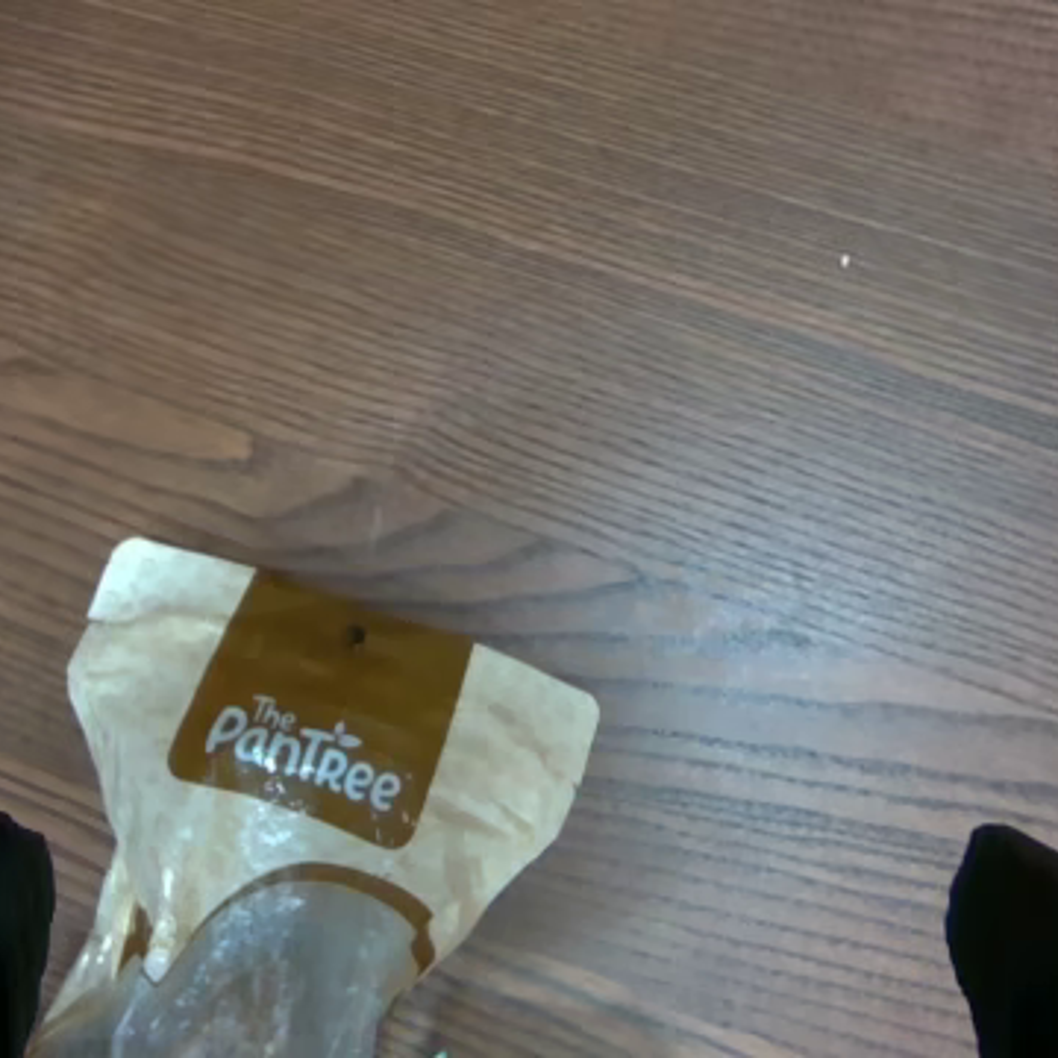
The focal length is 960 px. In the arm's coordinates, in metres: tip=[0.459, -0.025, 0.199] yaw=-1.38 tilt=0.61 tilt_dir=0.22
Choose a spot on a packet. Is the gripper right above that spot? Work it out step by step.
Packet: pixel (342, 753)
Where the gripper would land: (500, 743)
Gap right in the picture ≈ -0.042 m
Gap up in the picture ≈ -0.002 m
Picture right, in the arm's axes = (cos(yaw), sin(yaw)) = (cos(-1.38), sin(-1.38)) = (0.190, -0.982)
Picture up, in the arm's axes = (-sin(yaw), cos(yaw)) = (0.982, 0.190)
Move = gap right × picture right + gap up × picture up = -0.042 × (0.190, -0.982) + (-0.002) × (0.982, 0.190) = (-0.010, 0.041) m
New position = tip + move = (0.459, -0.025) + (-0.010, 0.041) = (0.449, 0.016) m
Distance to move = √((-0.010)² + 0.041²) = 0.042 m
Lined up (within 0.02 m)? 0.042 ≥ 0.02, so no
